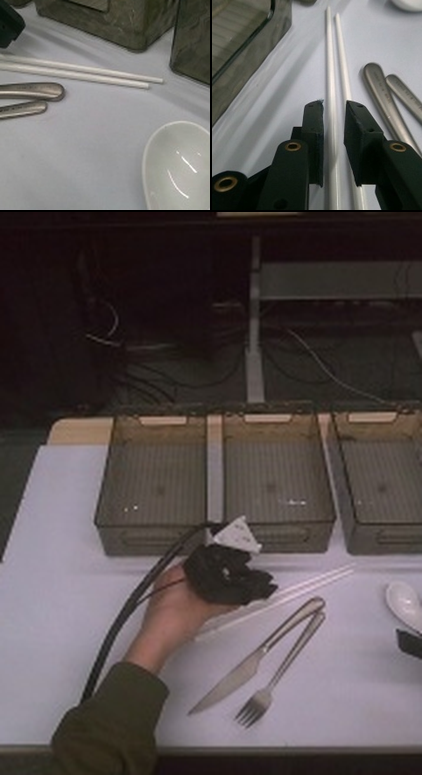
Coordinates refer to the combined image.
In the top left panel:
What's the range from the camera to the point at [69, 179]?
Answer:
approx. 17.4cm
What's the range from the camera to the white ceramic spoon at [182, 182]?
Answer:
approx. 16.0cm
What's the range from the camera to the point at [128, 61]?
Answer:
approx. 25.5cm
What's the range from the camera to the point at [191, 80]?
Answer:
approx. 23.3cm
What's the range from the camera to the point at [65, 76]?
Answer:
approx. 24.3cm
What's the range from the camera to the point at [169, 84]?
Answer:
approx. 23.1cm
